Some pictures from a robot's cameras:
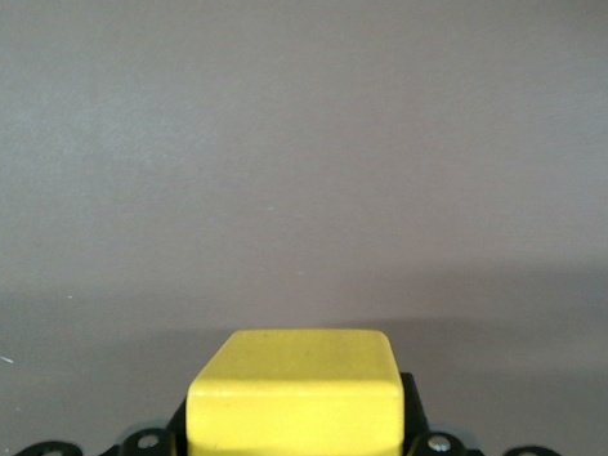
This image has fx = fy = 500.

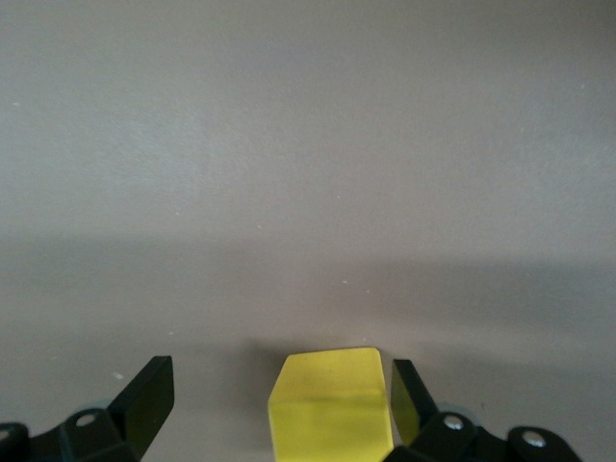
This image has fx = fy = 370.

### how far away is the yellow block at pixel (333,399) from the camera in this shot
Around 0.146 m.

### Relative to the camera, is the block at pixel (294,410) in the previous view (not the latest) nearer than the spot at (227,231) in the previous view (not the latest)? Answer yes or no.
Yes.

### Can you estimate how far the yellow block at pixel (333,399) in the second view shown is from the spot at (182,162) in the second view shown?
Around 0.139 m.

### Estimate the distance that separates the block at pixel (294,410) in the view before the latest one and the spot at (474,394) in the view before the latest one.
Around 0.137 m.

